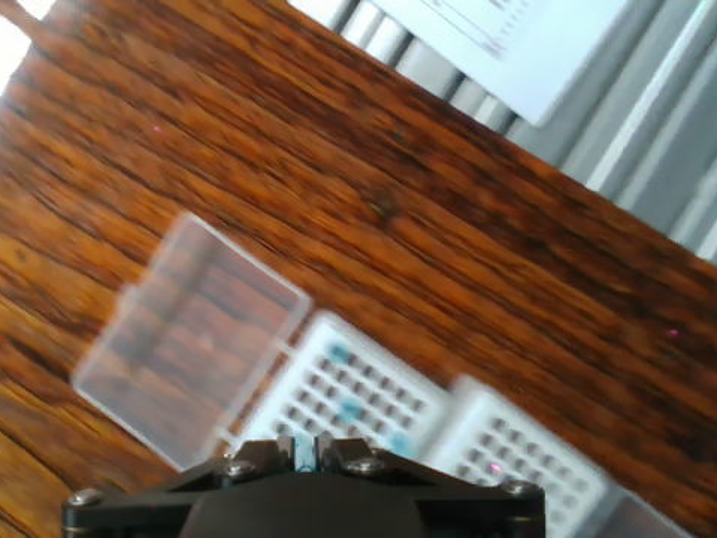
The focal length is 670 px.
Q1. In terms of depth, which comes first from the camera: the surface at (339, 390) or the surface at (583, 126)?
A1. the surface at (339, 390)

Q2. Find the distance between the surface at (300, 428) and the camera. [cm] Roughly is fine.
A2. 36 cm

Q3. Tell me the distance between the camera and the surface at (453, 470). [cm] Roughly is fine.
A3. 36 cm

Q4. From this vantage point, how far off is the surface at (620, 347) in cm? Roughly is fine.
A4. 42 cm

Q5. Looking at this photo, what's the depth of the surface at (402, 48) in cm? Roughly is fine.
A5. 41 cm

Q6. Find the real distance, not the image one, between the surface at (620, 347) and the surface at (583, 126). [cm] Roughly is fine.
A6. 14 cm

